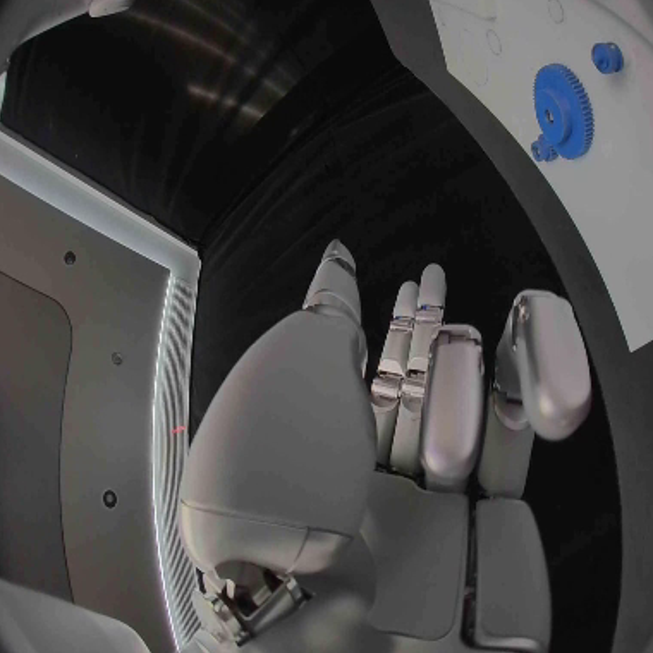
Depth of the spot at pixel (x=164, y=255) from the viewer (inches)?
Looks like 59.2 in.
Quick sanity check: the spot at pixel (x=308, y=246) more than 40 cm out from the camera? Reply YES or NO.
YES.
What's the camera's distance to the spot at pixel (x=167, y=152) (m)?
Estimated at 1.132 m.
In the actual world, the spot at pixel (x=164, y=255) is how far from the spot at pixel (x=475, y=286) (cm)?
Roughly 189.5 cm in a straight line.
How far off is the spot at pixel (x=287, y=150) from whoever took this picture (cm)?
125.5 cm or so.
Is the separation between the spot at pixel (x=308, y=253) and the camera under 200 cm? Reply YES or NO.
YES.
